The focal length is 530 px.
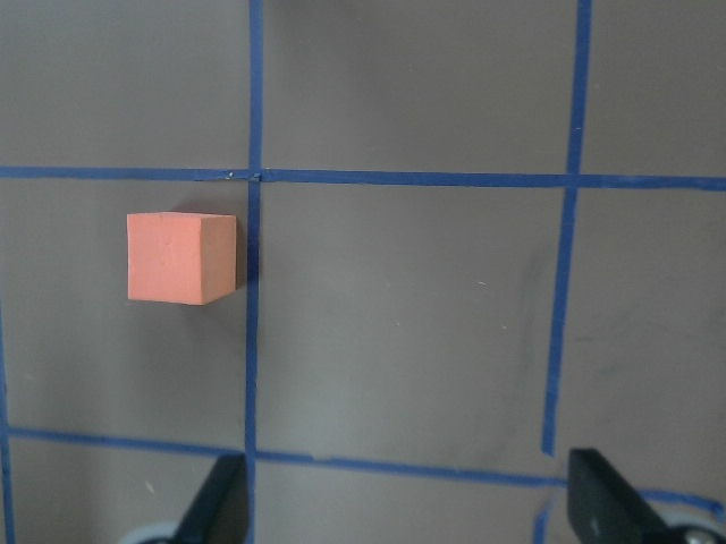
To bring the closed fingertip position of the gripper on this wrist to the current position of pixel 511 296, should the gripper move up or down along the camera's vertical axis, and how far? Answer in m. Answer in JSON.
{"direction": "up", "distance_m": 0.041}

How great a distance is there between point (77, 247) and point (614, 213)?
0.43 metres

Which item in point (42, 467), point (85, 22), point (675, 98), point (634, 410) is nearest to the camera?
point (675, 98)

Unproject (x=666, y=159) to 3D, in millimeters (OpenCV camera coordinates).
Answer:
(215, -82, 374)

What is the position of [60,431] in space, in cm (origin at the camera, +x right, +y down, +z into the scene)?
(-27.2, 14.1, 47.1)

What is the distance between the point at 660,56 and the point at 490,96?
0.12 metres

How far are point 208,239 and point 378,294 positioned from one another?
0.14 metres

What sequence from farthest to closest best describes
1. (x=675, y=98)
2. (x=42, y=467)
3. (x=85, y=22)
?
(x=42, y=467)
(x=85, y=22)
(x=675, y=98)

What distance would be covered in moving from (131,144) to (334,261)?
0.19m

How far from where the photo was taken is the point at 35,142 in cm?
44.3

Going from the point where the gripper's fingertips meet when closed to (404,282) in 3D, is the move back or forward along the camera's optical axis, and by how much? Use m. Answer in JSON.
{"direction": "forward", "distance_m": 0.251}

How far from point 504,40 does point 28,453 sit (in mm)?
536

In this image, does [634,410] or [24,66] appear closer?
[634,410]

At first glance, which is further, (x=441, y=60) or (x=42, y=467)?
(x=42, y=467)

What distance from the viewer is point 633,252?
1.262ft

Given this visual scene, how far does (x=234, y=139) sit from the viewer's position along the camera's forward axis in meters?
0.42

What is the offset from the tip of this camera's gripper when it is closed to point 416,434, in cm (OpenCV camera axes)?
(3.0, 7.2, 26.4)

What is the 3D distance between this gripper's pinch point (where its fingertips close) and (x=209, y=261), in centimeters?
26.2

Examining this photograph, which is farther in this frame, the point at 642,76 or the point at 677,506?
the point at 677,506

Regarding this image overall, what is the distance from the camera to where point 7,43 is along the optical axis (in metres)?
0.44

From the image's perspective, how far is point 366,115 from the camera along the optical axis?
0.40 meters

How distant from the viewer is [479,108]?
0.39m

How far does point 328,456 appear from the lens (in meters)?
0.44

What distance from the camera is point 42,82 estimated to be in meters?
0.44

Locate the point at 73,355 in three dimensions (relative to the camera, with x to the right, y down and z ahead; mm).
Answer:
(-255, 71, 461)

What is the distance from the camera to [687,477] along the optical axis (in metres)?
0.40

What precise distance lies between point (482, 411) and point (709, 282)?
0.19 meters
